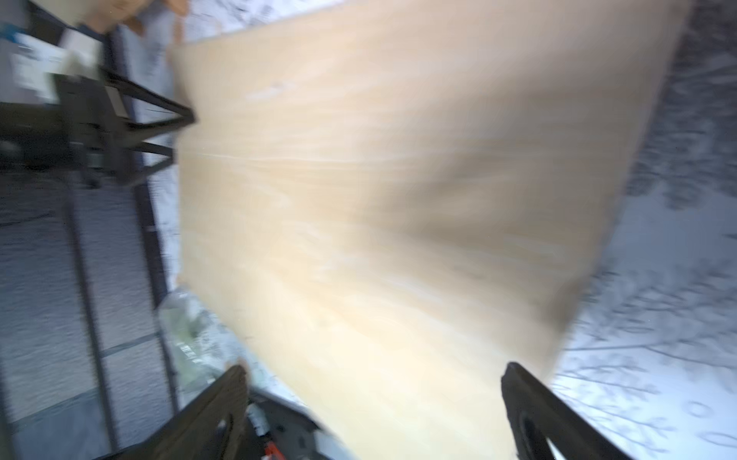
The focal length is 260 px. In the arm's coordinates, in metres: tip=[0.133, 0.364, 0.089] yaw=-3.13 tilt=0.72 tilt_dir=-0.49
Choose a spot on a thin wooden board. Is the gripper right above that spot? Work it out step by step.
Thin wooden board: at (408, 147)
Going straight down, the gripper lands at: (448, 309)
Gap right in the image: about -0.028 m
Gap up in the image: about 0.088 m
Image right, in the arm's axes = (cos(yaw), sin(yaw)) = (cos(-3.13), sin(-3.13)) = (-1.000, -0.012)
Image up, in the arm's axes = (-sin(yaw), cos(yaw)) = (0.012, -1.000)
Move = gap right * image right + gap up * image up = -0.028 * (-1.000, -0.012) + 0.088 * (0.012, -1.000) = (0.029, -0.088) m
Goal = tip + move = (0.133, 0.364) + (0.029, -0.088) = (0.162, 0.276) m
Length of the move = sqrt(0.029^2 + (-0.088)^2) = 0.093 m
Lined up (within 0.02 m)? 0.093 >= 0.02, so no
